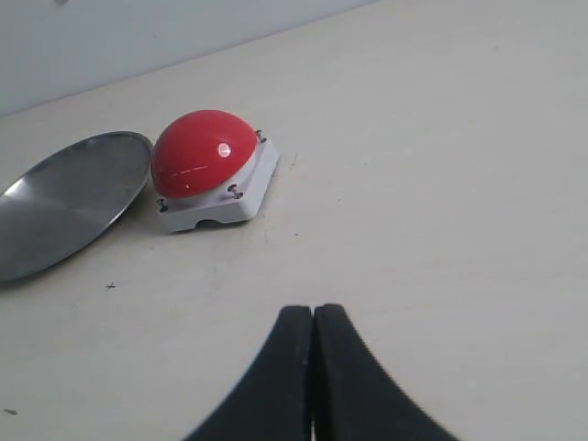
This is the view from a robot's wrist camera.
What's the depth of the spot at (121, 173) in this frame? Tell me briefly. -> It's about 56.7 centimetres away.
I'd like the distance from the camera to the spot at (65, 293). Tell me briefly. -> About 46.2 centimetres from the camera.
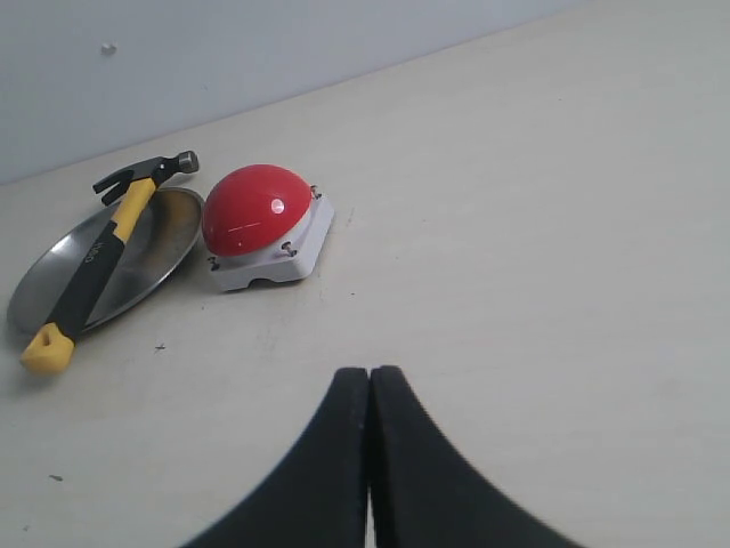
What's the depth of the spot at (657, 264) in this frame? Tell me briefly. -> It's about 32.4 centimetres away.
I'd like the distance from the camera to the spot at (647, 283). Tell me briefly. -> About 31.7 centimetres from the camera.
